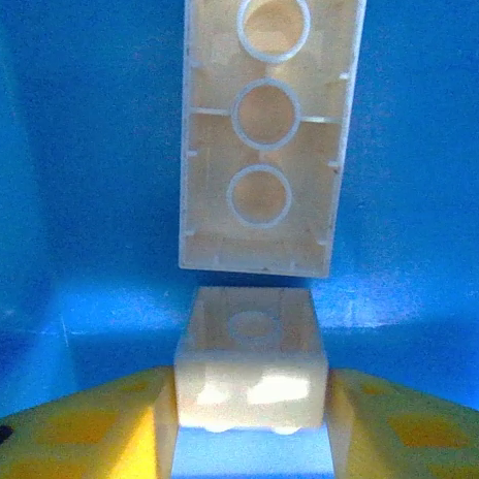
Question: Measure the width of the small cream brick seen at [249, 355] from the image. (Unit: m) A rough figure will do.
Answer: 0.03

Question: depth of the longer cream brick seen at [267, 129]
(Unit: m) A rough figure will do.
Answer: 0.08

